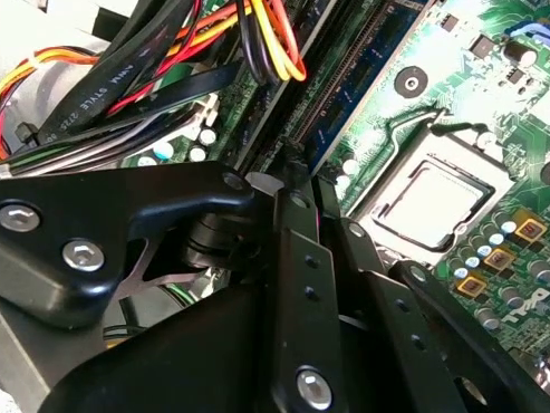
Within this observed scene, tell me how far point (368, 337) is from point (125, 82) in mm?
78

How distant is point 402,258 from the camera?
0.199 metres

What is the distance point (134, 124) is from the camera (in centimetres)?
11.8

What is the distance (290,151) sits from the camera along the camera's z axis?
6.15 inches

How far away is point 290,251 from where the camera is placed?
0.309 ft

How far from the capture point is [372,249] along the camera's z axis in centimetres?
12.2

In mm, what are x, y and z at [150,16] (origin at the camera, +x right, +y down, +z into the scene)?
(-26, -40, 92)

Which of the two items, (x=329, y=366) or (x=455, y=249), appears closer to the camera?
(x=329, y=366)

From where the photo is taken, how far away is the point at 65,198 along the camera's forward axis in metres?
0.079

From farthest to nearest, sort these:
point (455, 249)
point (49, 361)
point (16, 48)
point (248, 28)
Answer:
1. point (455, 249)
2. point (16, 48)
3. point (248, 28)
4. point (49, 361)

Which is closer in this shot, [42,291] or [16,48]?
[42,291]

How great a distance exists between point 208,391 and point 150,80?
7.5 cm

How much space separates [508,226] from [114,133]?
159mm

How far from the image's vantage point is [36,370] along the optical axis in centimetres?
6.1

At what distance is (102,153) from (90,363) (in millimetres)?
68

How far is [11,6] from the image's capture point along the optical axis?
0.165 metres

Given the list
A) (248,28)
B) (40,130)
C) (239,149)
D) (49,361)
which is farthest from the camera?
(239,149)

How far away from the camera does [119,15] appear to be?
0.108m

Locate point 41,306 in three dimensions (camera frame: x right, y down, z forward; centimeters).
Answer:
(-3.5, 1.5, 6.5)

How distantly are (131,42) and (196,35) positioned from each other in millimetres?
21

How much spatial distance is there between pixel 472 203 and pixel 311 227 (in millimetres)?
98

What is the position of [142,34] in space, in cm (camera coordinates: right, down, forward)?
(-2.7, -3.5, 9.0)

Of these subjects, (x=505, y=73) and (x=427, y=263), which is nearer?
(x=505, y=73)
